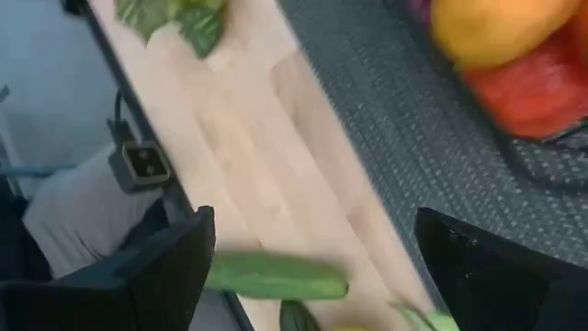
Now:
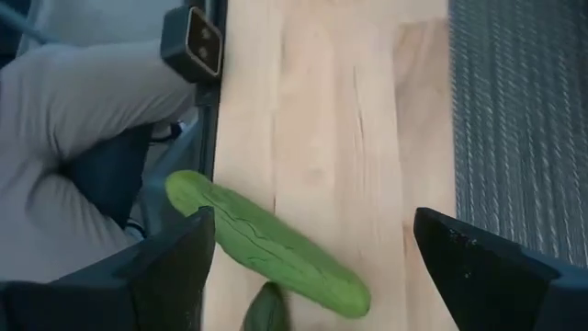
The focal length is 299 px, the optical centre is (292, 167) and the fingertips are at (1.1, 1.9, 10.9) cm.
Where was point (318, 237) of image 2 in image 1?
[299, 254]
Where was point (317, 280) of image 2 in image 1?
[308, 287]
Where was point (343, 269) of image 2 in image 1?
[324, 269]
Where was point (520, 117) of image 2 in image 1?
[386, 104]
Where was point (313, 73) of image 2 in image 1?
[233, 137]
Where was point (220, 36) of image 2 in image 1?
[154, 145]
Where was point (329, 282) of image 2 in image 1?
[316, 285]
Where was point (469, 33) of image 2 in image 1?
[319, 51]
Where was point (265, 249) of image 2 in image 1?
[269, 283]
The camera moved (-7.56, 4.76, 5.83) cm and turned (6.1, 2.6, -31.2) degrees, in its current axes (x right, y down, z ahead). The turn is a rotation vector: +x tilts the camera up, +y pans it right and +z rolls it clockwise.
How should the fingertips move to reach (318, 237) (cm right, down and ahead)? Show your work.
Same point in image 1: (299, 254)
Lens distortion: small
Without the rotation = (299, 254) rotated by (-6.1, -2.6, 31.2) degrees = (229, 275)
Disparity in x = 229 − 318 = -89 px
Pixels from centre = 229 − 292 = -63 px
Depth = (focal length × move right − pixels from centre × move ahead) / disparity = (299 × (-7.56) − (-63) × 5.83) / (-89) = (-2260.44 − (-367.29)) / (-89) = -1893.15 / (-89) = 21.3 cm
Right of the camera = (x − centre x) × depth / focal length = (318 − 292) × 21.3 / 299 = 1.9 cm
Down from the camera = (y − centre y) × depth / focal length = (237 − 167) × 21.3 / 299 = 5.0 cm
From the fingertips = (right, down, depth) − fingertips = (1.9, 5.0, 21.3) − (1.1, 1.9, 10.9) = (0.8, 3.1, 10.4) cm
Between the fingers? no
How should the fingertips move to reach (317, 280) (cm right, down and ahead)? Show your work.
Same point in image 1: (308, 287)
Lens distortion: small
Without the rotation = (308, 287) rotated by (-6.1, -2.6, 31.2) degrees = (219, 311)
Disparity in x = 219 − 317 = -98 px
Pixels from centre = 219 − 292 = -73 px
Depth = (focal length × move right − pixels from centre × move ahead) / disparity = (299 × (-7.56) − (-73) × 5.83) / (-98) = (-2260.44 − (-425.59)) / (-98) = -1834.85 / (-98) = 18.7 cm
Right of the camera = (x − centre x) × depth / focal length = (317 − 292) × 18.7 / 299 = 1.6 cm
Down from the camera = (y − centre y) × depth / focal length = (280 − 167) × 18.7 / 299 = 7.1 cm
From the fingertips = (right, down, depth) − fingertips = (1.6, 7.1, 18.7) − (1.1, 1.9, 10.9) = (0.5, 5.2, 7.8) cm
Between the fingers? no
